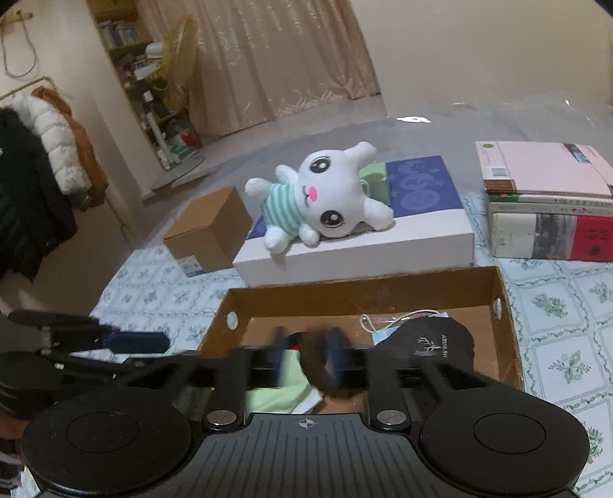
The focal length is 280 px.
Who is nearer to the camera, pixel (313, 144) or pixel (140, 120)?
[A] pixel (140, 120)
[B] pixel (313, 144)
[B] pixel (313, 144)
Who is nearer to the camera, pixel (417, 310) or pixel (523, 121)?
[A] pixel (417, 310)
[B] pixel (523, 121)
[A] pixel (417, 310)
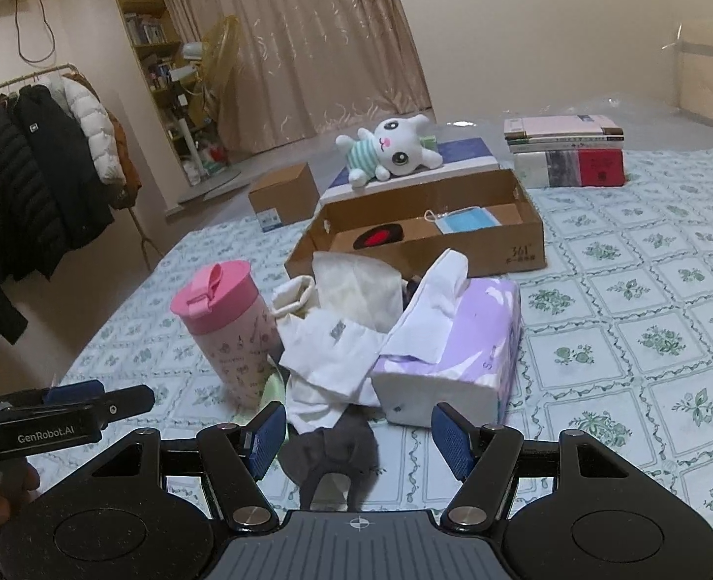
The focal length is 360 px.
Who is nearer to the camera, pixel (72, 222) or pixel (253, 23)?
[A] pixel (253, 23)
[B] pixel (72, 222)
[B] pixel (72, 222)
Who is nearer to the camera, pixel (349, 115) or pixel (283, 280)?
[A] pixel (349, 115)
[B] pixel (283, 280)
[B] pixel (283, 280)
